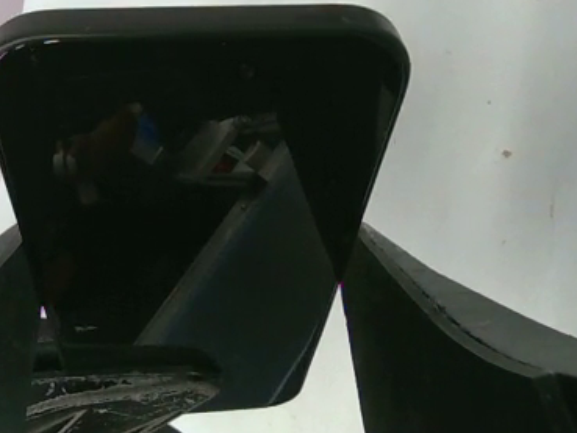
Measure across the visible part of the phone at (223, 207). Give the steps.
True size ≈ 7.3 cm
Edge pixels: (15, 211), (365, 205)
Size in the image = √((365 - 15)² + (211 - 205)²) = 350 px
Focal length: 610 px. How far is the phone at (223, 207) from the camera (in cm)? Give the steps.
Distance = focal length × true size / size in the image = 610 × 7.3 / 350 = 12.7 cm
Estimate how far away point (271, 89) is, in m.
0.107
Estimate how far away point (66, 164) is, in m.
0.116
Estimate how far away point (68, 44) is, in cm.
9.8
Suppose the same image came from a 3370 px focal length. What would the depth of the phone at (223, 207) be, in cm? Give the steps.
Distance = focal length × true size / size in the image = 3370 × 7.3 / 350 = 70.3 cm
